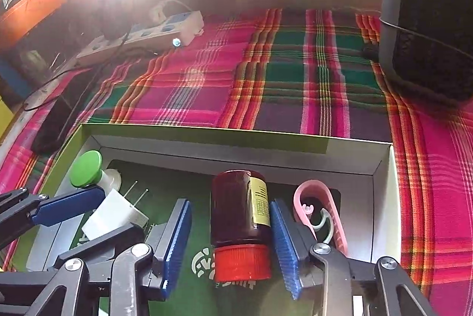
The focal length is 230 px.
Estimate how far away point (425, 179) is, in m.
0.119
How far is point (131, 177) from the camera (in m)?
0.175
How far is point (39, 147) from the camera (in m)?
0.233
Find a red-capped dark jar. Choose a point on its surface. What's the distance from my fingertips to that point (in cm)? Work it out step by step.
Where the fingertips would meet: at (230, 210), depth ≈ 12.9 cm
Red-capped dark jar: at (241, 231), depth ≈ 10.1 cm
Ahead = object depth − fingertip depth = 10.1 − 12.9 = -2.8 cm
Right of the fingertips ≈ 0.5 cm
Down from the fingertips ≈ 0.2 cm
Straight-line distance = √(ahead² + right² + down²) = √((-2.8)² + 0.5² + 0.2²) = 2.9 cm
